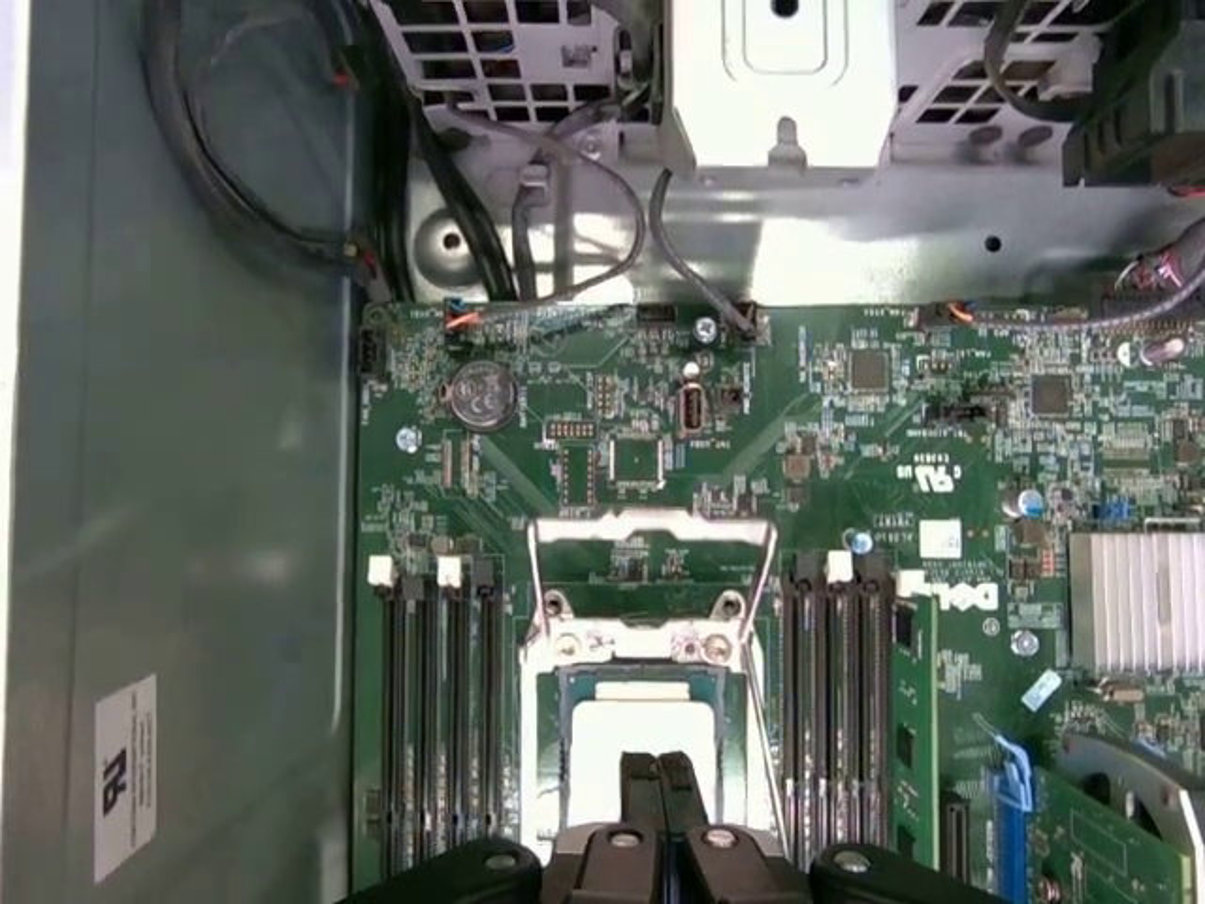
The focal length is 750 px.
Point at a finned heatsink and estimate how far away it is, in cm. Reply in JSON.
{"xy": [1140, 603], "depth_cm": 22.3}
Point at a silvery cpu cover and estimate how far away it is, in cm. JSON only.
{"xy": [650, 646], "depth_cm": 22.8}
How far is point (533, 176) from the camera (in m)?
0.251
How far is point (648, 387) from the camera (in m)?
0.237
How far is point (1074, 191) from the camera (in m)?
0.252
